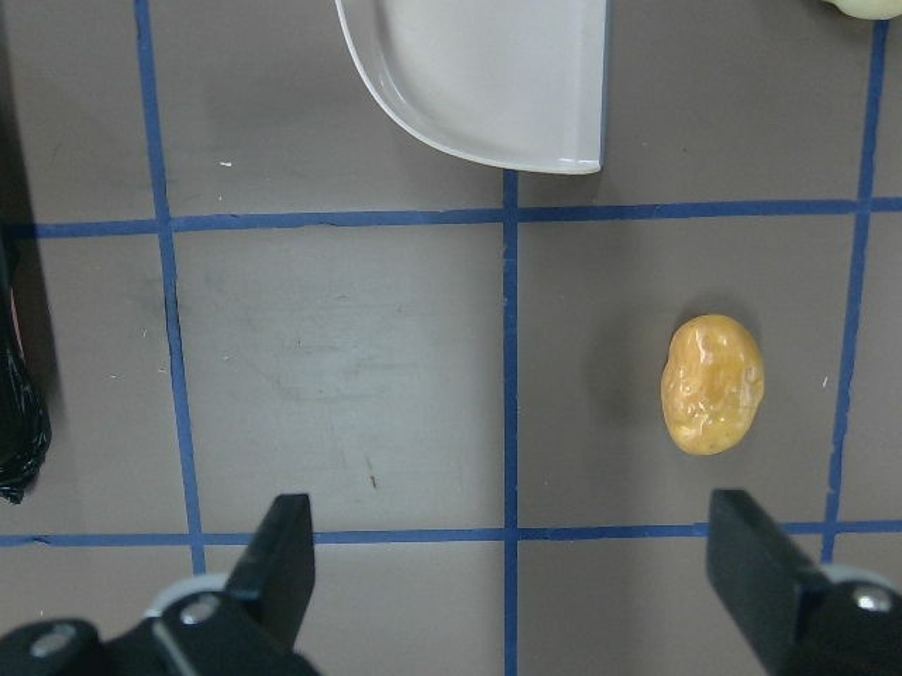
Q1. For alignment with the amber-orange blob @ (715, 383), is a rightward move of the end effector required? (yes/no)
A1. Yes

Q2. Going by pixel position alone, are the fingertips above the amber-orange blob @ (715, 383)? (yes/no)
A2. No

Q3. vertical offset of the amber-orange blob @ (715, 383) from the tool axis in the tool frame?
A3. 46 millimetres down

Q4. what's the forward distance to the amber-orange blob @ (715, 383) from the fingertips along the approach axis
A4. 263 millimetres

